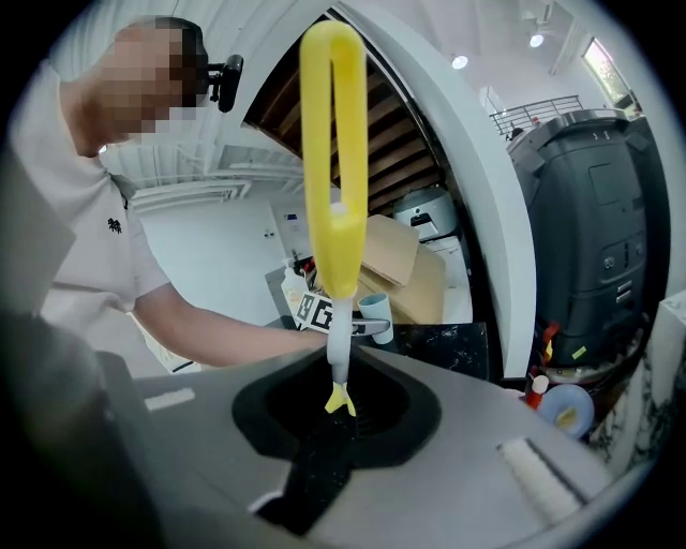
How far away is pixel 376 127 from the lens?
4.536 feet

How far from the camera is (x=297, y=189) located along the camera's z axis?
3.136 metres

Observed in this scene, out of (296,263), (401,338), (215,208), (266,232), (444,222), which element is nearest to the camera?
(401,338)

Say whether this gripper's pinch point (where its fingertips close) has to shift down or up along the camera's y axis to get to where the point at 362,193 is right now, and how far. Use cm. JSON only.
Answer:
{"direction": "up", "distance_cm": 8.8}

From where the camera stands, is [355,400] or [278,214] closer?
[355,400]

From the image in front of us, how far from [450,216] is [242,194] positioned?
113.96 inches

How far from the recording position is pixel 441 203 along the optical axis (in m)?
1.134

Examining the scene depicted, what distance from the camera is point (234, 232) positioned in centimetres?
227.4

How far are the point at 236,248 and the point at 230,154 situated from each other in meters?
1.357

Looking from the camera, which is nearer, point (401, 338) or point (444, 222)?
point (401, 338)

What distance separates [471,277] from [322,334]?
1.404 metres

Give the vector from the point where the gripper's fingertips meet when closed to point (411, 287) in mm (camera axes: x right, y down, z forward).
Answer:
(233, 13, 401)

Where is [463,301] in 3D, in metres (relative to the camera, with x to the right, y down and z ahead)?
(0.567, 0.159, 0.647)

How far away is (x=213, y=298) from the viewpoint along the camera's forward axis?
1908 mm

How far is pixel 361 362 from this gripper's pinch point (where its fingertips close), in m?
0.031

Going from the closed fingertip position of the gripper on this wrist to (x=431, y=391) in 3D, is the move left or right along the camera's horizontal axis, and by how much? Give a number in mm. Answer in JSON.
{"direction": "right", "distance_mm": 43}

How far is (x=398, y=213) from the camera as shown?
1.394 m

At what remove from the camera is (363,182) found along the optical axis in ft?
0.228

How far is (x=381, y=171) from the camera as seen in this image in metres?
1.899

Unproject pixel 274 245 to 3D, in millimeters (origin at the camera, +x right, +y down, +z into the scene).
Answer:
(-1212, -412, 2762)

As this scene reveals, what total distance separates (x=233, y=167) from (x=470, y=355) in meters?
2.690

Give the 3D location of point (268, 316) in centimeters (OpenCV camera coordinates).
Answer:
(-120.7, 79.9, 244.5)

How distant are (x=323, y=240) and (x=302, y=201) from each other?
145.94 inches

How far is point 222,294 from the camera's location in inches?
79.09

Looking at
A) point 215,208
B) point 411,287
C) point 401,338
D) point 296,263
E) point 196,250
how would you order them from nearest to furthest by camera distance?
point 401,338 < point 411,287 < point 296,263 < point 196,250 < point 215,208

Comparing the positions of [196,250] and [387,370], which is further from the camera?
[196,250]

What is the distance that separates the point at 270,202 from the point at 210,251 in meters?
1.429
